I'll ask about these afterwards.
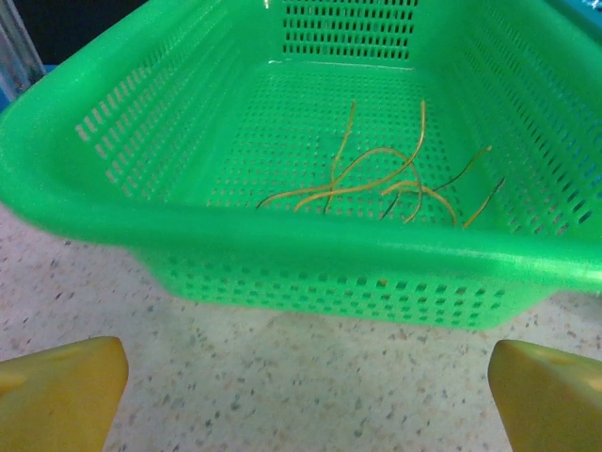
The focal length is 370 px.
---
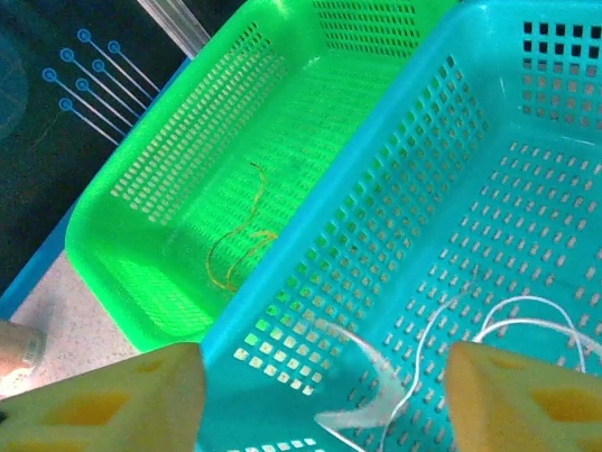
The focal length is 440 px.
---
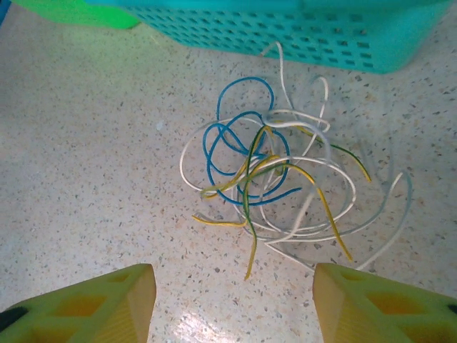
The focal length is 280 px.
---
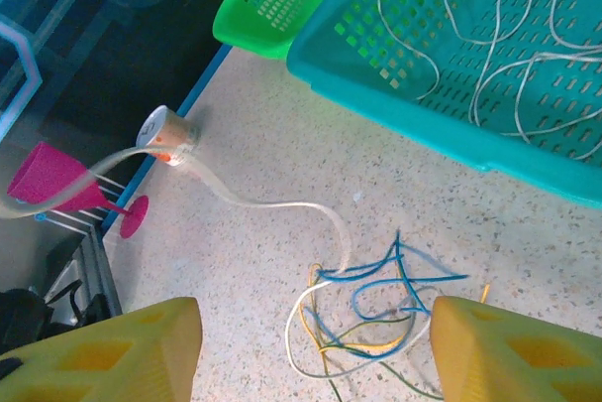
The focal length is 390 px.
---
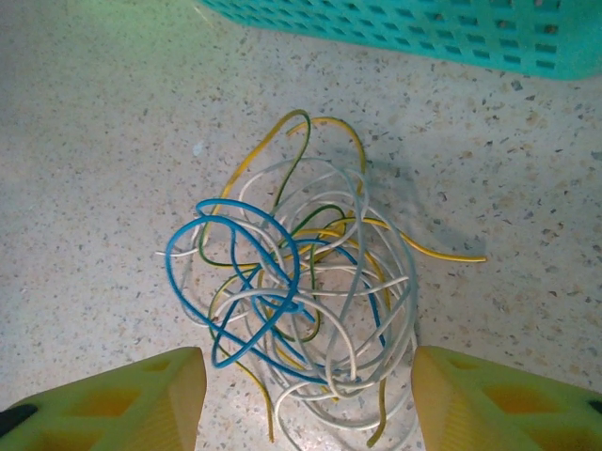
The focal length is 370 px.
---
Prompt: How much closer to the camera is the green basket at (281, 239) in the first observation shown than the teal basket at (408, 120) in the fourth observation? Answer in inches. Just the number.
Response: 3.5

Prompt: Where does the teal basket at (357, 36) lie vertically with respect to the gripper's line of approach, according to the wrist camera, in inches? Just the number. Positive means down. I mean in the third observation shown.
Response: -2.9

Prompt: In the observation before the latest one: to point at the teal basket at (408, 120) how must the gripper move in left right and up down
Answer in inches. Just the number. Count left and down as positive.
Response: -1.8, -0.5

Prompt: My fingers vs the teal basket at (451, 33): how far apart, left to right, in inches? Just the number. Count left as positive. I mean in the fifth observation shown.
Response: -1.9

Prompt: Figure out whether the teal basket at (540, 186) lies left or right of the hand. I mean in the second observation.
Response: right

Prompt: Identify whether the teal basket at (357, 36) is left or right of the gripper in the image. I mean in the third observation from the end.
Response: right

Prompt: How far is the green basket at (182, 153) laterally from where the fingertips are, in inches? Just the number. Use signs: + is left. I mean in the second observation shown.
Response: 5.9

